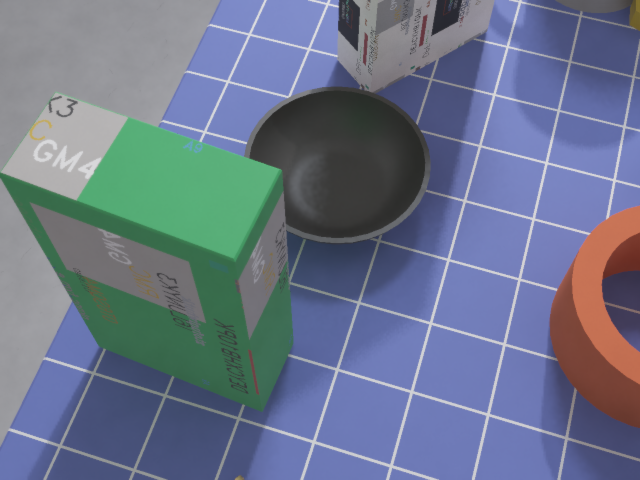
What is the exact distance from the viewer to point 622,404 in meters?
0.431

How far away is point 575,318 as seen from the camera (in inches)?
16.77

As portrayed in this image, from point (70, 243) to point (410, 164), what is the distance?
217mm

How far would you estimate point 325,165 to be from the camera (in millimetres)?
515

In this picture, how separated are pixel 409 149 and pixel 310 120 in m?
0.061

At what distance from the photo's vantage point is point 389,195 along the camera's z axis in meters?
0.503

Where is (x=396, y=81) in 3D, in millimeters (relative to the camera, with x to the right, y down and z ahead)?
(47, -98, 548)

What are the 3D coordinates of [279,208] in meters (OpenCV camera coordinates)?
(-0.015, -0.012, 0.336)

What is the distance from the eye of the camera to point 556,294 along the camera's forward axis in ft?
1.548

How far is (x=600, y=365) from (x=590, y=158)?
151 mm

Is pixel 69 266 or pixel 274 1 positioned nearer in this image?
pixel 69 266

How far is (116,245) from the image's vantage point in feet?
1.092

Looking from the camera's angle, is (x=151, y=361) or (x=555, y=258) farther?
(x=555, y=258)

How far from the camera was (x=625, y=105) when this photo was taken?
0.541m

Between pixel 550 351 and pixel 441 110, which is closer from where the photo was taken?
pixel 550 351

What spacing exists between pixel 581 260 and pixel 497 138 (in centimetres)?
11.9

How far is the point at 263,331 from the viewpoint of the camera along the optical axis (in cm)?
38.5
